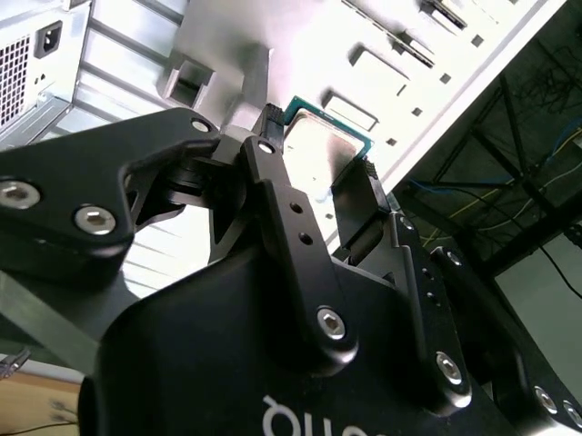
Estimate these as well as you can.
The z-distance from the camera to the point at (x=264, y=348) is 65 mm.
The picture puts the point at (x=412, y=261) at a depth of 102 mm.
Of the point at (x=553, y=128) and the point at (x=344, y=163), the shallower in depth is the point at (x=344, y=163).
The point at (x=192, y=393) lies at roughly 53 mm from the camera.
For the point at (x=546, y=342) versus the point at (x=506, y=34), closer to the camera is the point at (x=506, y=34).
A string stretched from the point at (x=264, y=348) to the point at (x=344, y=163) would measure 105 mm.
